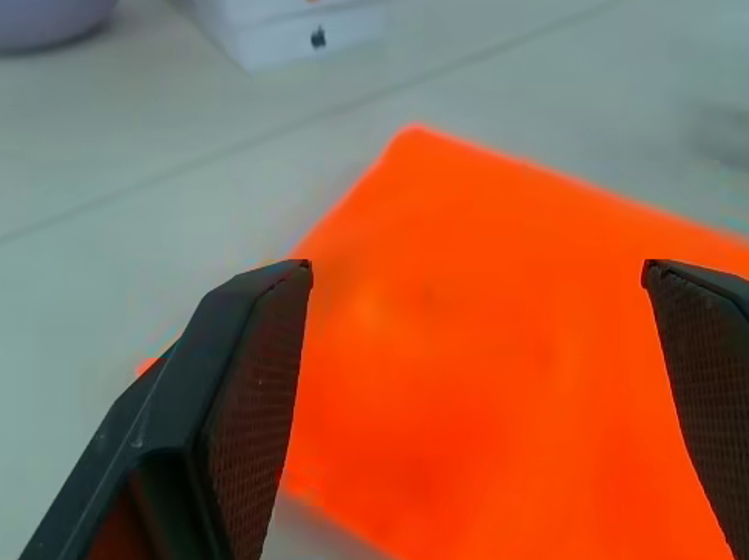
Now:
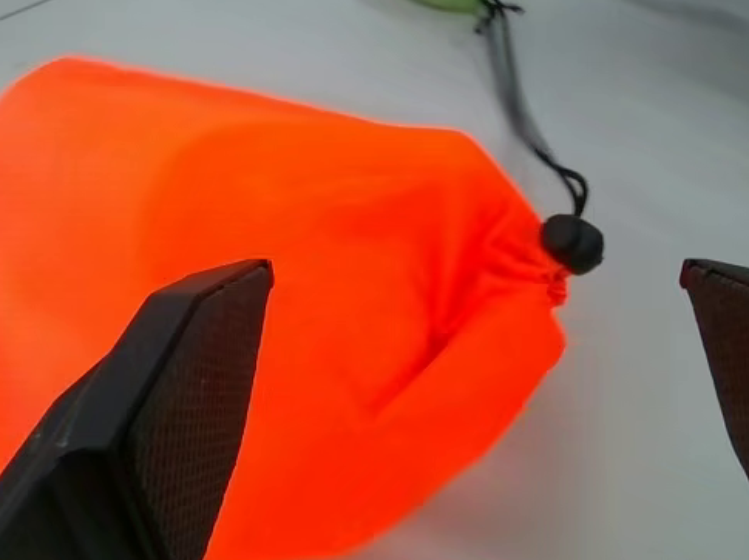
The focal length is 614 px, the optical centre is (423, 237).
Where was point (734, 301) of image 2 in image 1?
on the gripper
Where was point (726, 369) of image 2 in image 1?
on the gripper
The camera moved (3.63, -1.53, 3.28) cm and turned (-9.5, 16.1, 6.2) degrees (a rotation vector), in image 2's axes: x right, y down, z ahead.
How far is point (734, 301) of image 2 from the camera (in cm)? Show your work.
In image 1: it moves with the camera, so can't triangulate
Depth by eye ≈ 8.8 cm
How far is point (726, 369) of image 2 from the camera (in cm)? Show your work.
In image 1: it moves with the camera, so can't triangulate
Depth by eye ≈ 9.0 cm
